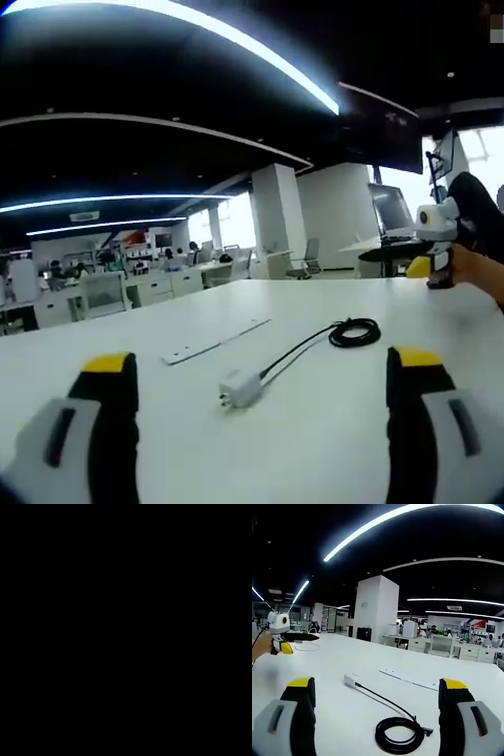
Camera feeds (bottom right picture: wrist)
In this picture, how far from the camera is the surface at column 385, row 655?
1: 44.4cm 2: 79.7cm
2
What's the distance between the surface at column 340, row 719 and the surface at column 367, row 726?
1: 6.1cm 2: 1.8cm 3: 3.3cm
1
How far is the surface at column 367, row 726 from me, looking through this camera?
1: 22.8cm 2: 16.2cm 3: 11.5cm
2
